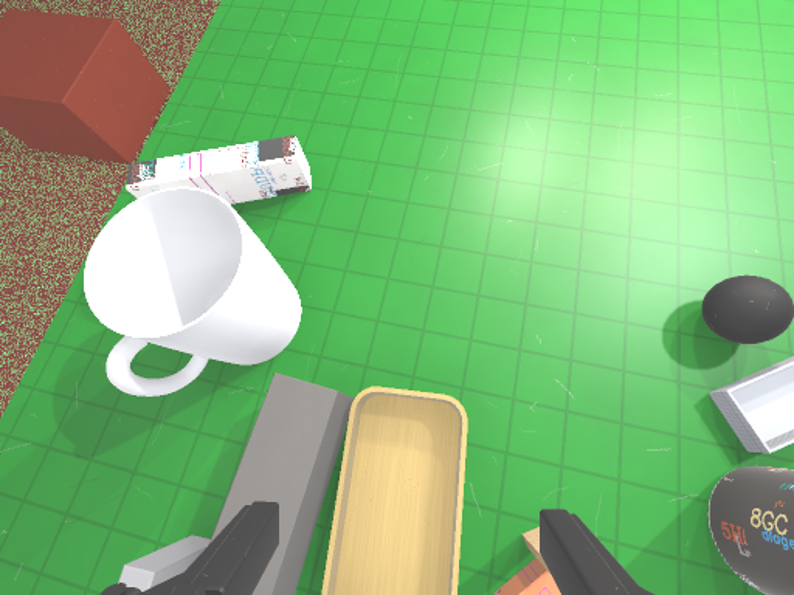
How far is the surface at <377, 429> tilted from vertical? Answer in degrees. 90 degrees
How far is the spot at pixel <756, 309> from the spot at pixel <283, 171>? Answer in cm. 32.0 centimeters
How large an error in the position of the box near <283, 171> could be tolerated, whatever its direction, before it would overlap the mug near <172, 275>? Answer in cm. 6.2 centimeters
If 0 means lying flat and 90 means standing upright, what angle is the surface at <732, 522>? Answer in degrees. 90 degrees
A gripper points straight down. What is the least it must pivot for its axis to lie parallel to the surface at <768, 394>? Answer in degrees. 90 degrees
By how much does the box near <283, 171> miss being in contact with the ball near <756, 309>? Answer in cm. 29.3 centimeters
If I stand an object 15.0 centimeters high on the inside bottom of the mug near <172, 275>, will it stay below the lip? no
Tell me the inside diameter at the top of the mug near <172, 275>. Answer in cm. 8.0 centimeters
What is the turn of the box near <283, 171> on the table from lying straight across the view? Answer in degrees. 8 degrees
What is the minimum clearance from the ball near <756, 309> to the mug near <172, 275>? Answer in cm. 26.8 centimeters
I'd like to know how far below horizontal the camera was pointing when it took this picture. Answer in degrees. 70 degrees
